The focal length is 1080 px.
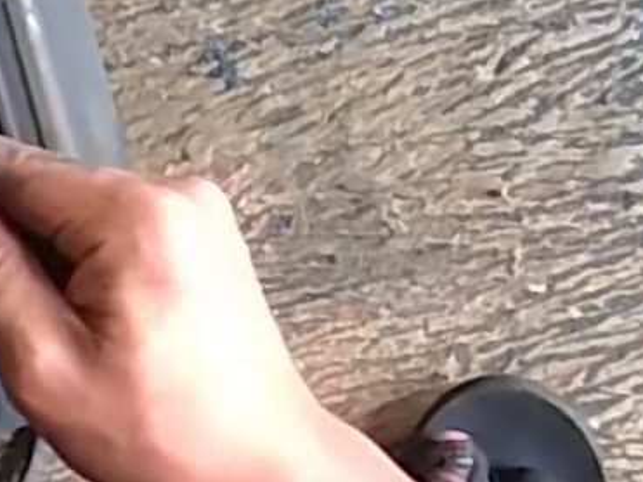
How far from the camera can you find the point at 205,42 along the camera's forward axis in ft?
1.644

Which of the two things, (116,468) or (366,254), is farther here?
(366,254)

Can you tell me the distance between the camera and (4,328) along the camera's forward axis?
0.277 metres

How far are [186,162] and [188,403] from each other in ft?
0.795

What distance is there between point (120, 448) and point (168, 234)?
0.178ft

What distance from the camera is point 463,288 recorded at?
1.657 ft

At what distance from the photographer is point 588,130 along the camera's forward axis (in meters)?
0.503

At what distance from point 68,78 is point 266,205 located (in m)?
0.107

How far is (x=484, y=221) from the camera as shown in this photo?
1.654 ft

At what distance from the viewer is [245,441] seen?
0.279m

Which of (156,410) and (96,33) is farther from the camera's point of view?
(96,33)

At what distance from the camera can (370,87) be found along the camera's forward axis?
0.503 meters

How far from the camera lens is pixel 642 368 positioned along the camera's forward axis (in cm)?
50.9

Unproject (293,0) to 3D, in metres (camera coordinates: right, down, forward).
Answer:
(-0.012, -0.111, 0.501)

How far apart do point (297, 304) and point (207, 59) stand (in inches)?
4.71

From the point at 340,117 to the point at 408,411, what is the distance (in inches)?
5.60

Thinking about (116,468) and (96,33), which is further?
(96,33)

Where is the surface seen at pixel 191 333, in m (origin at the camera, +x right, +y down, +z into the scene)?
(-0.032, 0.023, 0.276)

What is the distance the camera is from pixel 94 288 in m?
0.276

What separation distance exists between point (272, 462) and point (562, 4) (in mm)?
304

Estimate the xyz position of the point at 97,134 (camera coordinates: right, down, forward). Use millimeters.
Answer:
(-94, -45, 467)
